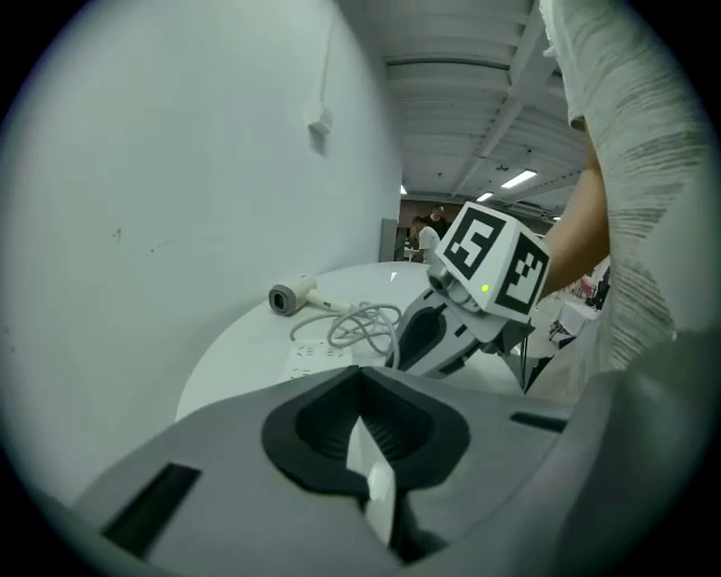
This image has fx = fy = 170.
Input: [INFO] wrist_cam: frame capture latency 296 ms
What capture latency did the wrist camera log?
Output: 296 ms
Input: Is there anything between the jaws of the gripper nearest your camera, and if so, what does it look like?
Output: Nothing clearly gripped
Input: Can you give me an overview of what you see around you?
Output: A white table stands against a pale wall, with a hair dryer and a coiled grey cable on it. A second gripper with black-and-white markers reaches in from the right, beside a person in a light striped top. Behind them is a large room with ceiling lights and other people in the distance.
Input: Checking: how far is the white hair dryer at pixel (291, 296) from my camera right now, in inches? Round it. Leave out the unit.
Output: 14
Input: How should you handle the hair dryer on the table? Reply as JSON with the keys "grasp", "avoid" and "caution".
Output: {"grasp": "close the jaws gently around the handle", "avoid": "pulling or lifting it by its cord", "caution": "the loose cable could snag as it is moved"}
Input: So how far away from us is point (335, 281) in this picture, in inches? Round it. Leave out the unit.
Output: 25
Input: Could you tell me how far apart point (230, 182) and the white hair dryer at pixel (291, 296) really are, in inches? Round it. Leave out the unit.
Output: 11
